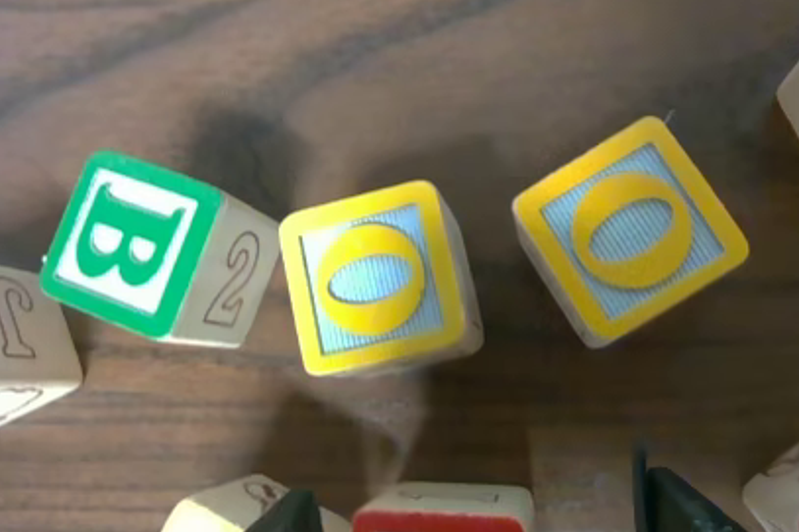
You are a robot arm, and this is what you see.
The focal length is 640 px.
In the real world, how wide is the yellow-edged block at pixel (631, 236)? Tell me briefly.
It's about 3.1 cm across.
